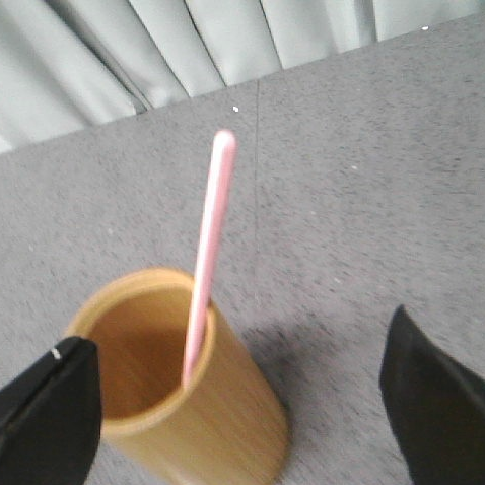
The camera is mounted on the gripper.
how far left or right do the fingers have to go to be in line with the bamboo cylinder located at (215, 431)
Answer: left by 0.9 centimeters
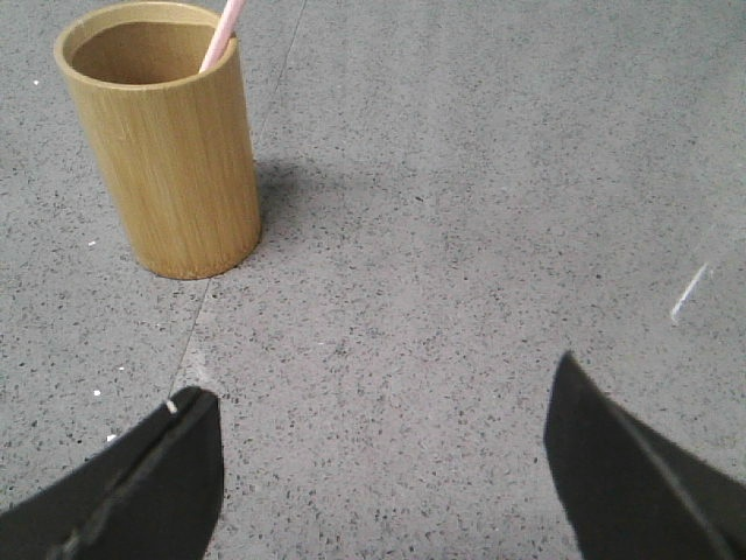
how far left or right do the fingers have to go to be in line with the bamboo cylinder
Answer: left by 9.8 centimeters
